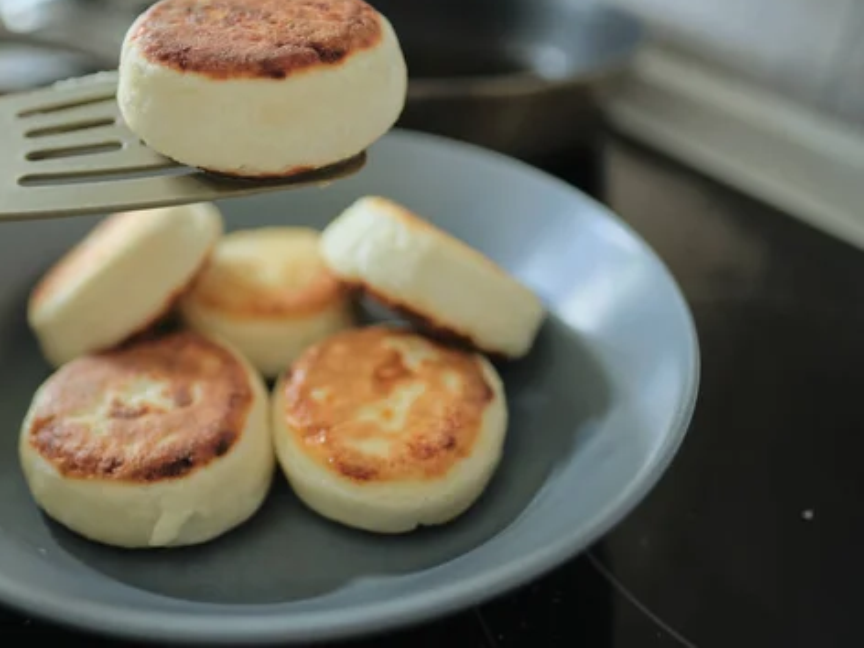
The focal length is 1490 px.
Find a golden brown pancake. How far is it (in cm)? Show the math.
Position in the image: (257, 28)
Edges: (129, 35), (379, 22)
Size in the image = √((379 - 129)² + (35 - 22)²) = 250 px
Actual size ≈ 6.1 cm
Depth = focal length × actual size / size in the image = 1490 × 6.1 / 250 = 36.4 cm
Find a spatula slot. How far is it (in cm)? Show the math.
Position in the image: (99, 176)
Edges: (19, 182), (196, 171)
Size in the image = √((196 - 19)² + (182 - 171)²) = 177 px
Actual size ≈ 4.3 cm
Depth = focal length × actual size / size in the image = 1490 × 4.3 / 177 = 36.2 cm
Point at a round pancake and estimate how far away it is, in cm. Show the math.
Position in the image: (260, 75)
Edges: (121, 79), (403, 75)
Size in the image = √((403 - 121)² + (79 - 75)²) = 282 px
Actual size ≈ 6.6 cm
Depth = focal length × actual size / size in the image = 1490 × 6.6 / 282 = 34.9 cm
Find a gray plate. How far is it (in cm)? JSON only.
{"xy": [284, 562], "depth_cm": 37.4}
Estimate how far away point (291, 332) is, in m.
0.432
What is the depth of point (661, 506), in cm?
40.1
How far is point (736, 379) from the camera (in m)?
0.449
